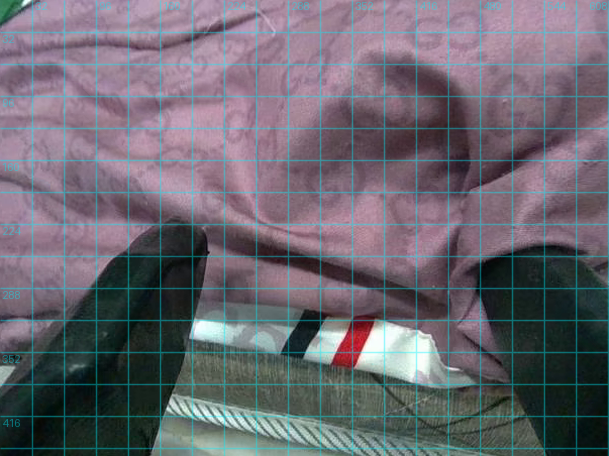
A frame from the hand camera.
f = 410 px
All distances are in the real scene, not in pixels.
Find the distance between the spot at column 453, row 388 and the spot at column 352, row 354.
34mm
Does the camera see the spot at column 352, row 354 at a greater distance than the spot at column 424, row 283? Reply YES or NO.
YES
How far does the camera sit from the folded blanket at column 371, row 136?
93mm
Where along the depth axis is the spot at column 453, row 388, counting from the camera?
133mm
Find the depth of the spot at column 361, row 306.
125mm
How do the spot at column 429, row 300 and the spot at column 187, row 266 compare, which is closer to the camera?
the spot at column 187, row 266
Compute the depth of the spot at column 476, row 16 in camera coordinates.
80mm
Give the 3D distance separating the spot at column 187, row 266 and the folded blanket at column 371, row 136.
49mm
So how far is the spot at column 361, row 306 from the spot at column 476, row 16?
81mm
